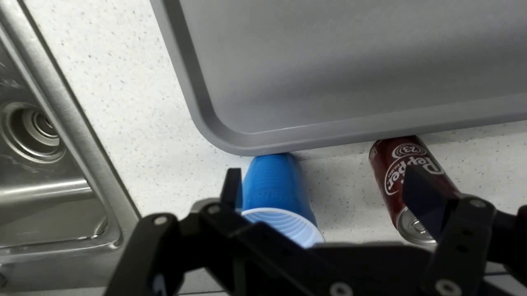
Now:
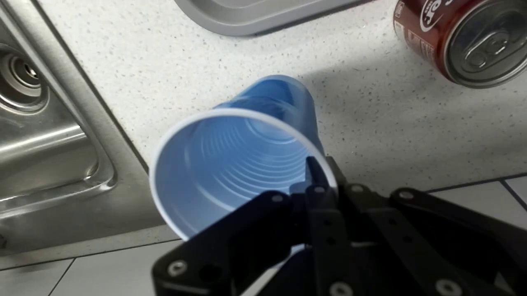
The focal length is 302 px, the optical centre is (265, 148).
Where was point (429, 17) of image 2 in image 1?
[390, 184]
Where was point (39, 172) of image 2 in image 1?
[47, 221]
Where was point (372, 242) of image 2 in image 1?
on the gripper
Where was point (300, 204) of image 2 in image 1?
on the gripper
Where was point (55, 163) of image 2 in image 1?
[63, 213]
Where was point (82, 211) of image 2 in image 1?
[84, 263]
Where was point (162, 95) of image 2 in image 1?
[174, 183]
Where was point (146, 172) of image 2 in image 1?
hidden
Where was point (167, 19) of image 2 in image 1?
[187, 133]
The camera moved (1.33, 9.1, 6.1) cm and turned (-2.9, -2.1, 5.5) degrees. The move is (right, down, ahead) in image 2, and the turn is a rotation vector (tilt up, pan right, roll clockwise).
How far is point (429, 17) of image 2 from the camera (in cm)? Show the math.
Match in image 1: (390, 184)
Lens distortion: small
Corrected for the turn = (390, 184) rotated by (2.9, 2.1, -5.5) degrees = (405, 156)
Shift in y = 156 - 17 = 139 px
Pixels from centre = 156 - 148 = 8 px
Depth = (focal length · move down - pixels from centre · move ahead) / shift = (302 · 9.1 - 8 · 6.1) / 139 = (2748.2 - 48.8) / 139 = 2699.4 / 139 = 19.4 cm
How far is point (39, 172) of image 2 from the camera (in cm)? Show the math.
Match in image 1: (47, 221)
Lens distortion: small
Corrected for the turn = (47, 221) rotated by (2.9, 2.1, -5.5) degrees = (73, 223)
Shift in y = 223 - 172 = 51 px
Pixels from centre = 223 - 148 = 75 px
Depth = (focal length · move down - pixels from centre · move ahead) / shift = (302 · 9.1 - 75 · 6.1) / 51 = (2748.2 - 457.5) / 51 = 2290.7 / 51 = 44.9 cm
